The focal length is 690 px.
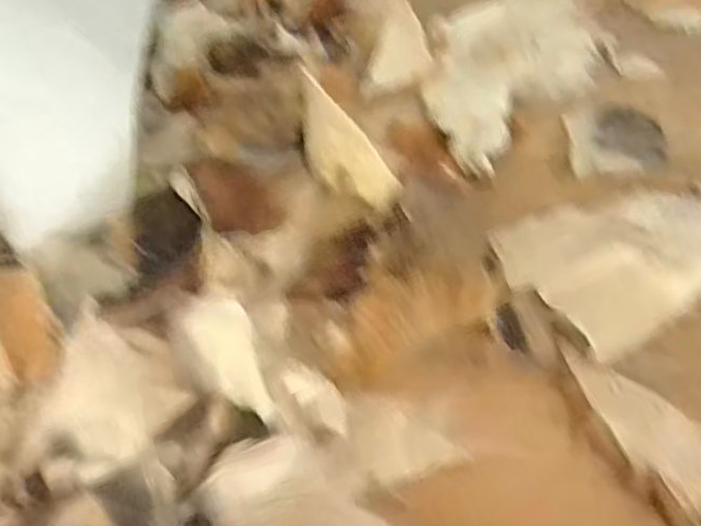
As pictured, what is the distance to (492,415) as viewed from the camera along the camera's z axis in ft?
1.621

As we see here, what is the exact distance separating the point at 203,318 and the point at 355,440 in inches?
5.34

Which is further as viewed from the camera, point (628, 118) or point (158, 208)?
point (628, 118)

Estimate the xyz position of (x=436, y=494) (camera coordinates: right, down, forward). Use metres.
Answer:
(0.056, 0.153, 0.458)

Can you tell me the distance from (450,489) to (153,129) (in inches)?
15.84

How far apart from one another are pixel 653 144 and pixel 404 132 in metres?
0.218

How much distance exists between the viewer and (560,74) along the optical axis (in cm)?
69.9

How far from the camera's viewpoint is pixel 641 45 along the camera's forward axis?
78.5cm

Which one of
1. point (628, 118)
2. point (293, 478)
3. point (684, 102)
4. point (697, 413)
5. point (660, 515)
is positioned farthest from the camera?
point (684, 102)

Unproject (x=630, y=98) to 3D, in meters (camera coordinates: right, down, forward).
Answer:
(0.273, -0.161, 0.701)

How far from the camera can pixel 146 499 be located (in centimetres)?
41.2

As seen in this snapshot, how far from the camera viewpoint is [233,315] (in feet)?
1.576

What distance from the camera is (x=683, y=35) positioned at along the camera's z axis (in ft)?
2.499

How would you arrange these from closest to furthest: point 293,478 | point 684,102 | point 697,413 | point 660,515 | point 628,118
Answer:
1. point 293,478
2. point 660,515
3. point 697,413
4. point 628,118
5. point 684,102

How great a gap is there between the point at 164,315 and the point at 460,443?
23.7 centimetres

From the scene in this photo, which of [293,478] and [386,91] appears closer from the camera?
[293,478]

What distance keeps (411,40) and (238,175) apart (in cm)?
24.1

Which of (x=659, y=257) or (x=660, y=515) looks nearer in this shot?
(x=660, y=515)

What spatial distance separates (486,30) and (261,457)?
539 millimetres

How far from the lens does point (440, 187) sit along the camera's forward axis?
572 mm

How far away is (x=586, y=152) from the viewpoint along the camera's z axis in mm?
626

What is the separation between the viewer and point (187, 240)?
54.6 cm

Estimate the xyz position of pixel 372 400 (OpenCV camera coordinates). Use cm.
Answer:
(1.5, 9.8, 48.9)
